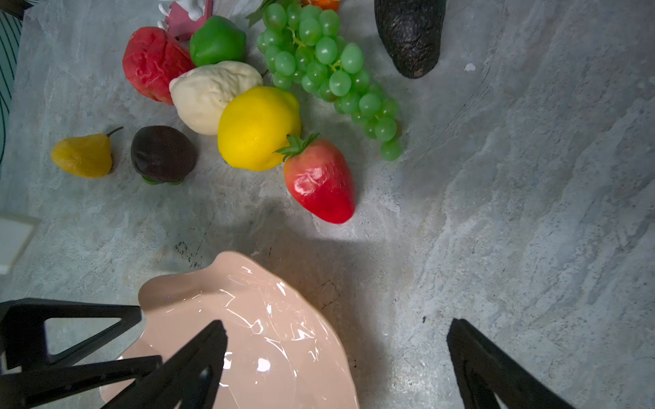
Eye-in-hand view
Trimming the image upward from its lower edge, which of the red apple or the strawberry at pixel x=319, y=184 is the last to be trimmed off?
the red apple
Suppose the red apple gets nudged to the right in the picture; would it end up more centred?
yes
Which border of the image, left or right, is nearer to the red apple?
left
